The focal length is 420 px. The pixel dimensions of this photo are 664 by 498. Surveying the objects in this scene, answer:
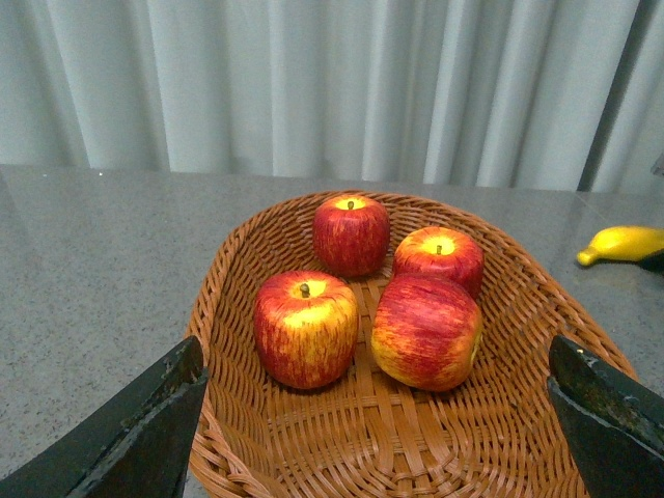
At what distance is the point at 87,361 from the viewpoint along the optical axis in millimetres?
298

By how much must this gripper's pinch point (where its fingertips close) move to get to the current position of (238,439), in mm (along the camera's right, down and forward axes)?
(-53, 66, 94)

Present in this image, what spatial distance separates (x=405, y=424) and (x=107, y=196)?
1.681 ft

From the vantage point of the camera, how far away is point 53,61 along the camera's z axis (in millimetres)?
617

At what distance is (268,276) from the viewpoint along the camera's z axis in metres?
0.356

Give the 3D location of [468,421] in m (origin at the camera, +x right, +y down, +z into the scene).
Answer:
(0.083, 0.101, 0.249)

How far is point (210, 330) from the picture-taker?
23.7 centimetres

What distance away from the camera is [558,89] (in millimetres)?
598

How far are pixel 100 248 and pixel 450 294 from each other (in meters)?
0.375

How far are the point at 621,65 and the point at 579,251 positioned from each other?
0.305 metres

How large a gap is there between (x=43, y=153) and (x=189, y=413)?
76.0 cm

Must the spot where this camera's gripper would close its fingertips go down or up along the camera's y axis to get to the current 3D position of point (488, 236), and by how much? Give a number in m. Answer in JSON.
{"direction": "up", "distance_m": 0.038}

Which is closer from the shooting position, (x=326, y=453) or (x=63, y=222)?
(x=326, y=453)

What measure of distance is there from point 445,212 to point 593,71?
371 mm

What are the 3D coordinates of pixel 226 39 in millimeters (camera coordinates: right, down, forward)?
(-154, -317, 605)

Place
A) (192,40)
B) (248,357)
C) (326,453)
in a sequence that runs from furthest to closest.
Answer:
1. (192,40)
2. (248,357)
3. (326,453)

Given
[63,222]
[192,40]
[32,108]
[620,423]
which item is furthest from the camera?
[32,108]

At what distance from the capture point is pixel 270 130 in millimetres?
643

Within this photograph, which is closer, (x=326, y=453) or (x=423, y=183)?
(x=326, y=453)

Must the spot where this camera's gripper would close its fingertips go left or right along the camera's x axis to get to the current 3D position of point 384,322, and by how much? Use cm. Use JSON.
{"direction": "right", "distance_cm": 2.3}

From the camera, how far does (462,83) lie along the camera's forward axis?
58.5 cm

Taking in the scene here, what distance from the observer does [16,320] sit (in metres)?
0.336

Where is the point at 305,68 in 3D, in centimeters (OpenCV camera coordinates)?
(-3.7, -26.3, 58.2)

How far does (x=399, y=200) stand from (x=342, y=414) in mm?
228

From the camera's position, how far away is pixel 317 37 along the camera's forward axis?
0.573m

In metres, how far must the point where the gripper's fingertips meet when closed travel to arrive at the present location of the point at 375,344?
0.159

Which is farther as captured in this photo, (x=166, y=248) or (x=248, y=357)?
(x=166, y=248)
